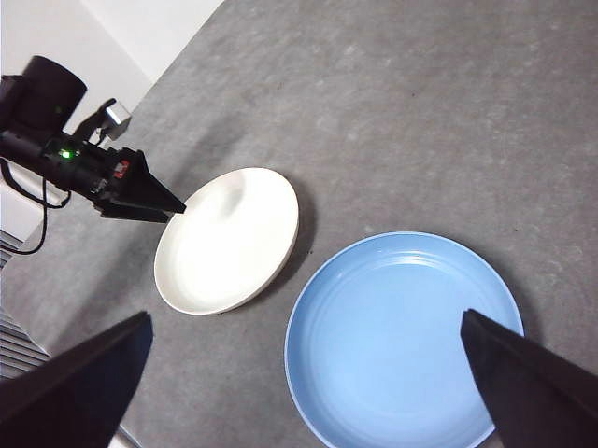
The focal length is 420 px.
To aim the arm at the blue plate at (378, 373), jog it 61 millimeters to the right and 178 millimeters down.
The gap between the jaw tips and the white plate at (222, 249) is about 409 millimeters.
Projected onto the approach axis, the distance from the fingertips to the blue plate at (378, 373) comes to 184 millimeters.
